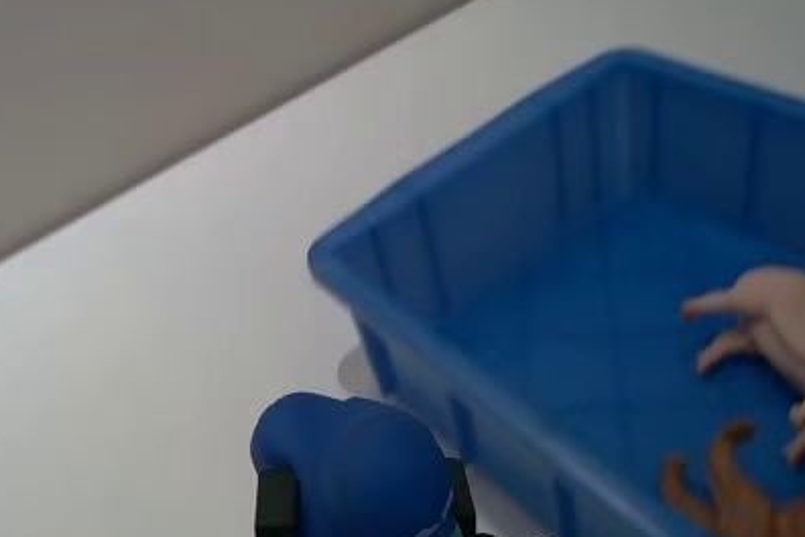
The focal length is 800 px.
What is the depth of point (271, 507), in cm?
16.1
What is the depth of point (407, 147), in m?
0.451
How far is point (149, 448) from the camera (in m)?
0.328
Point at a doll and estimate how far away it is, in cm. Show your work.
Location: (358, 499)
Endpoints: (300, 519), (447, 464)
Size in the image = √((447 − 300)² + (519 − 464)²) = 157 px
Real size ≈ 3.2 cm
Distance from the camera = focal length × real size ÷ size in the image = 800 × 3.2 ÷ 157 = 16.3 cm
